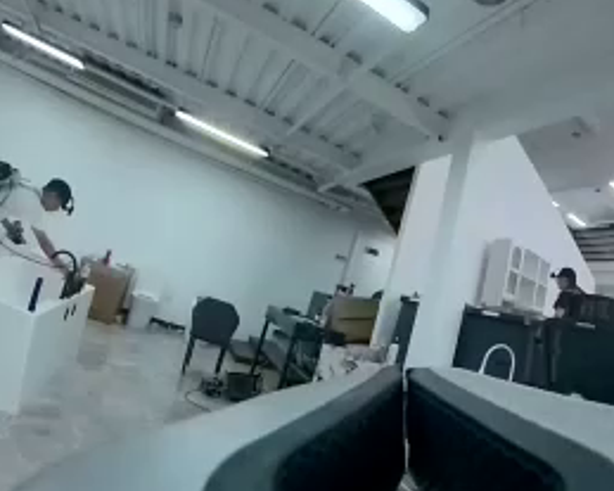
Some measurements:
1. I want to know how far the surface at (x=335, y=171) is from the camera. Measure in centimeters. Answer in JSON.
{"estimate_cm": 467.5}
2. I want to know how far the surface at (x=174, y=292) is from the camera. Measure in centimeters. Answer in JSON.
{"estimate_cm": 497.0}
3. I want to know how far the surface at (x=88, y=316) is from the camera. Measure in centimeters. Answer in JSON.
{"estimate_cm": 411.7}
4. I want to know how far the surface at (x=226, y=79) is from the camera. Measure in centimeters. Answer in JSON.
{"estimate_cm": 356.3}
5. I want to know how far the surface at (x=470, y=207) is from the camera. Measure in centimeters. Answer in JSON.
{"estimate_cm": 241.0}
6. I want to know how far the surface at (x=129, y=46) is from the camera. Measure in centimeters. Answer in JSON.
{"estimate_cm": 340.9}
